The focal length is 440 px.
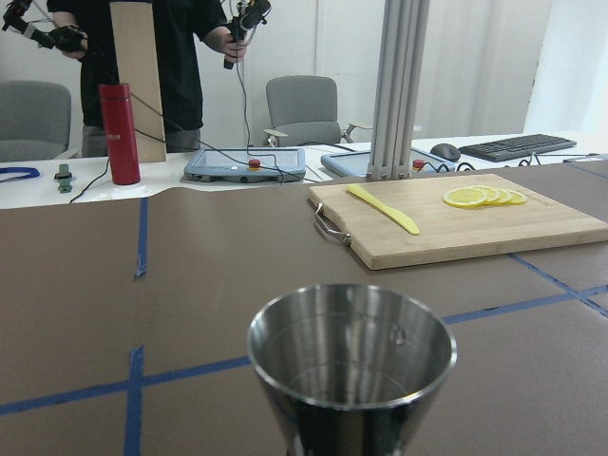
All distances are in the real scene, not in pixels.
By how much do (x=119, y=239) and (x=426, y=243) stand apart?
359 millimetres

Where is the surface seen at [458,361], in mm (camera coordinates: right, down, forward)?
(118, 101, 340)

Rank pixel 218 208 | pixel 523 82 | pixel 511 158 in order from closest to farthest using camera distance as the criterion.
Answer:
pixel 218 208
pixel 511 158
pixel 523 82

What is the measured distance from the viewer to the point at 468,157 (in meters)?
1.340

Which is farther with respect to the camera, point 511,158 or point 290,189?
point 511,158

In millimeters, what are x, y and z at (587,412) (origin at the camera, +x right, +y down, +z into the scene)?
(189, 122, 294)

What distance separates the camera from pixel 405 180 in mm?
708

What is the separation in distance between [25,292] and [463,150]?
125.7 centimetres

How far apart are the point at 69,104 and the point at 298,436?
6.749 ft

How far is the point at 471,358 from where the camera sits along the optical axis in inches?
13.51

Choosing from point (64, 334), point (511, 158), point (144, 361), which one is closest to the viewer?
point (144, 361)

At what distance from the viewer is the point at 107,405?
0.967 feet

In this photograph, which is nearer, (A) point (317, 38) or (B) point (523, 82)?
(B) point (523, 82)

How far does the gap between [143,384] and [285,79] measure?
7.277ft

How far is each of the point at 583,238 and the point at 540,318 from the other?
0.665ft

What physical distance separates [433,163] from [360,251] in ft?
2.428

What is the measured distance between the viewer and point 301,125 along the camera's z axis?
2423mm

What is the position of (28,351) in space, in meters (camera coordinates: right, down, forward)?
(-0.215, 0.094, 0.343)

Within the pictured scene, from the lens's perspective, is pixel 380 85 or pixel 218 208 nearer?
pixel 218 208

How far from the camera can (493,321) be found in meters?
0.388

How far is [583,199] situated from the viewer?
0.689m

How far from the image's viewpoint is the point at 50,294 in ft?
1.371

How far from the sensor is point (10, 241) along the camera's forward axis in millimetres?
519
